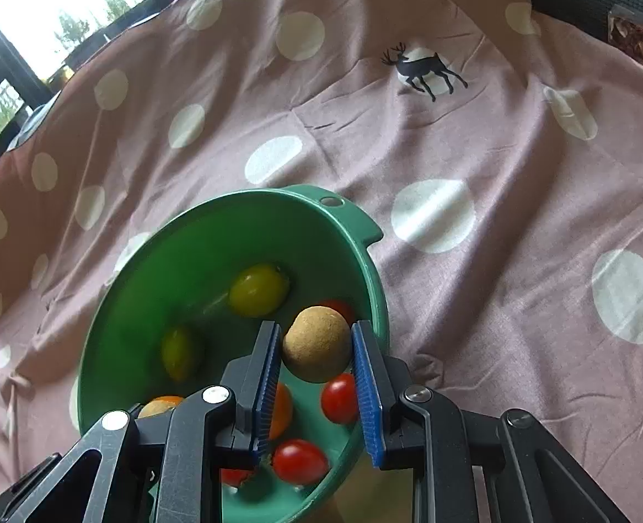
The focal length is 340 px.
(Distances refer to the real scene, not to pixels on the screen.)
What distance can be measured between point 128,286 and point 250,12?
0.411 meters

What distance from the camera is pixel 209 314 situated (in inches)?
10.11

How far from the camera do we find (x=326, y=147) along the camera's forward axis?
1.059 ft

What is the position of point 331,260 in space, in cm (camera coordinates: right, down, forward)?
(0.6, 0.0, 19.9)

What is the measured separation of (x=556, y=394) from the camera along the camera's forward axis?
0.147 metres

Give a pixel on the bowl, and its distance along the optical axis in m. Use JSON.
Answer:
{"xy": [231, 207], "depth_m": 0.214}

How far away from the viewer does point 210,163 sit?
1.272 feet

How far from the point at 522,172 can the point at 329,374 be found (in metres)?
0.206

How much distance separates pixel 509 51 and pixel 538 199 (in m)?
0.226

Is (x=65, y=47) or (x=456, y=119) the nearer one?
(x=456, y=119)

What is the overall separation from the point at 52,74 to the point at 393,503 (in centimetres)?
145.2

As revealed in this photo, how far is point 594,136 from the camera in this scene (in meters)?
0.230

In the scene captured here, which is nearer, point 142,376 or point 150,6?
point 142,376

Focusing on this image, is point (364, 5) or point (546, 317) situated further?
point (364, 5)

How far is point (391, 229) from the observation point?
0.809 feet

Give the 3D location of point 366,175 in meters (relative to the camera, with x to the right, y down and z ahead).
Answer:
(0.039, -0.072, 0.279)

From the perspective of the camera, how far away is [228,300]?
239 millimetres

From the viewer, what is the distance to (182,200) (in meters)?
0.366
